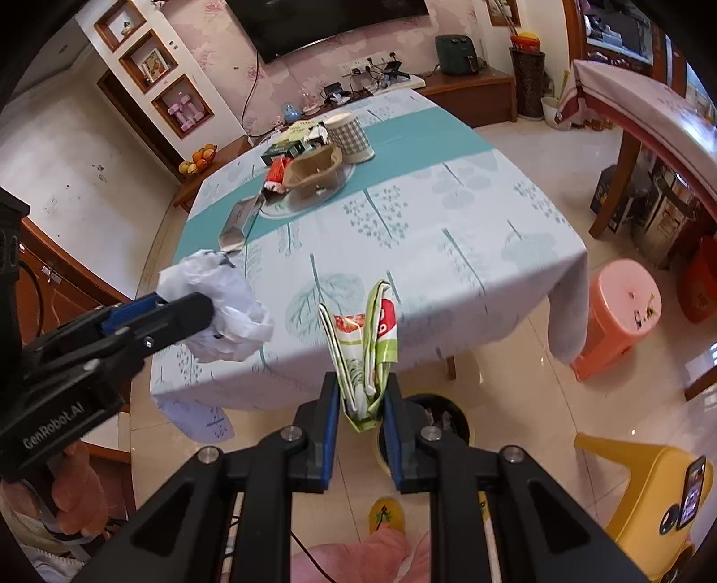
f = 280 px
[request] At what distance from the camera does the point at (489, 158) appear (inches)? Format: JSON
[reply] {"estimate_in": 13.1}
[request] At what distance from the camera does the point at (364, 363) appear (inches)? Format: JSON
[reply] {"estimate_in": 4.2}
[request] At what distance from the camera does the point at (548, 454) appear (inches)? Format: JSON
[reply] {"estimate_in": 24.4}
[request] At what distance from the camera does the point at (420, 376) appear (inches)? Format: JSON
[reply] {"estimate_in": 34.5}
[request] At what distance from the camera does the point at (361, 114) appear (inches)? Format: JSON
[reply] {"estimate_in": 21.0}
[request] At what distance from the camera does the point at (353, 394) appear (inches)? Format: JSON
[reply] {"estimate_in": 4.1}
